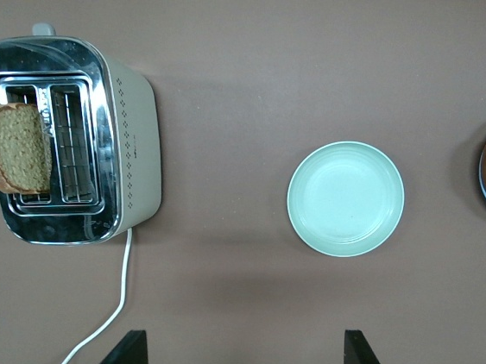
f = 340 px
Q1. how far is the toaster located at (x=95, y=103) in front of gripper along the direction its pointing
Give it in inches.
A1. ~9.6 inches.

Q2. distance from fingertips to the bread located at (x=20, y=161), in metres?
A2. ~0.377 metres.

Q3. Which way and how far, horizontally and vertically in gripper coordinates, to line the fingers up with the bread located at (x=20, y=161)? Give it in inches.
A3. Left by 11.0 inches and up by 3.9 inches.

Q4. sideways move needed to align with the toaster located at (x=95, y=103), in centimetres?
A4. Left by 19.5 centimetres.

